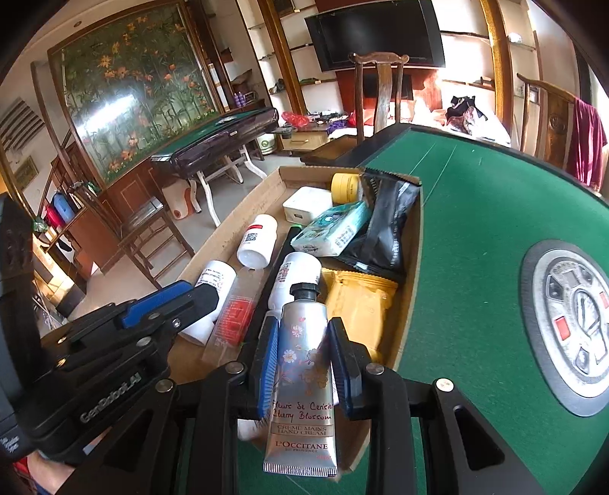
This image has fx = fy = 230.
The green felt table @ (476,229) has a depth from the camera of twenty-two centimetres.
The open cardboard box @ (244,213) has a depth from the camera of twenty-eight centimetres.
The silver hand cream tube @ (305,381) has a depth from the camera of nine centimetres.
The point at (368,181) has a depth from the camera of twenty-four centimetres.
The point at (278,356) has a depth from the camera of ten centimetres.
